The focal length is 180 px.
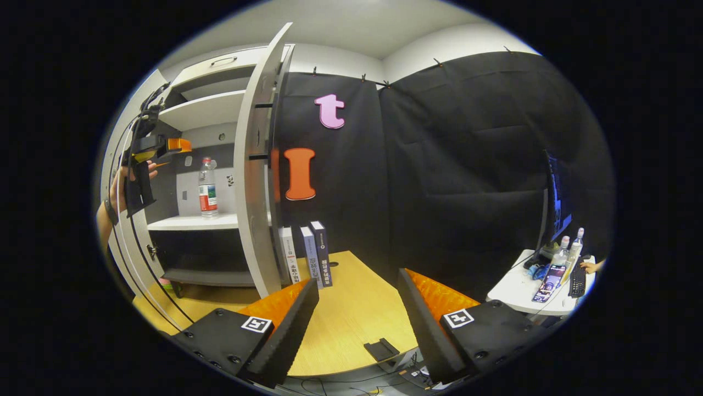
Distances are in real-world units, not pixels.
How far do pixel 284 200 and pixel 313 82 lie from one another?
34.21 inches

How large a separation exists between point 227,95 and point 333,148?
0.654 m

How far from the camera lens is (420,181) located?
926 mm

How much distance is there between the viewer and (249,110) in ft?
0.607

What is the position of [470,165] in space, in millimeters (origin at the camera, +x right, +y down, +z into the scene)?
(573, -200, 694)

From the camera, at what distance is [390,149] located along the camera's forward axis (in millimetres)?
1046

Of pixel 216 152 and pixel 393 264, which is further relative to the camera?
pixel 393 264

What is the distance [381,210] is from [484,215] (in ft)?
1.985

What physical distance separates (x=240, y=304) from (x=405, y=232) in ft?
3.159

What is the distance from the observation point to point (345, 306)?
0.508 meters

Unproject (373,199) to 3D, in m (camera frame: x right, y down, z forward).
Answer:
(0.126, -0.019, 1.038)

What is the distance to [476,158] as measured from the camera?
0.658 metres

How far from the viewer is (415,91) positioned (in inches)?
33.14

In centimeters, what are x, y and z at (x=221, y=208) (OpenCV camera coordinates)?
(-55.4, 2.9, 58.6)

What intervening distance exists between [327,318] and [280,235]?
343mm

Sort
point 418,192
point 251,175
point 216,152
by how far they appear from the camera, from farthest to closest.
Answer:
point 418,192 → point 216,152 → point 251,175

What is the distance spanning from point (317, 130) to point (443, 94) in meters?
0.764

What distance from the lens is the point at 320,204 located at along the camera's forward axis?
916 millimetres

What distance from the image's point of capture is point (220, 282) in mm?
386

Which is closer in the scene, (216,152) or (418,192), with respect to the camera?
(216,152)

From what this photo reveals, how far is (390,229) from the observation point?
1107 millimetres

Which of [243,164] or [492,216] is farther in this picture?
[492,216]

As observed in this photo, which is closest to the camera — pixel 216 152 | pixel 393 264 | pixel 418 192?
pixel 216 152
